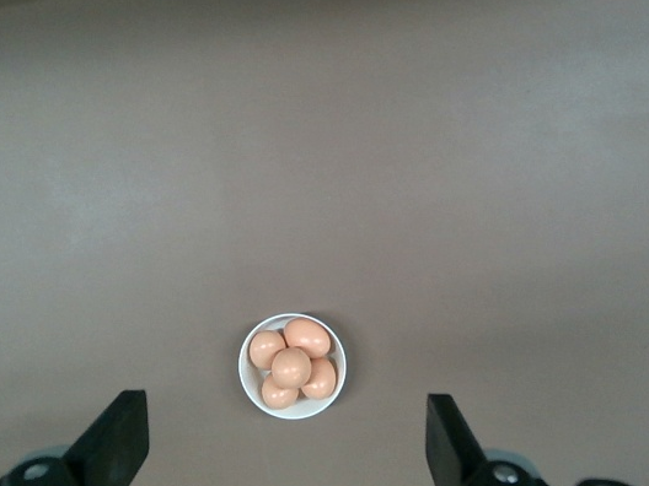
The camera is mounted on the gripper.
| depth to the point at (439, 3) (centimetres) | 55.1 |
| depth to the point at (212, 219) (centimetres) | 56.7 |
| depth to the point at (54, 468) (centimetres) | 10.9 |
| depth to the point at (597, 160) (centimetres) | 56.0 |
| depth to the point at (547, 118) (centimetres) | 55.8 |
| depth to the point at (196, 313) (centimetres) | 57.4 |
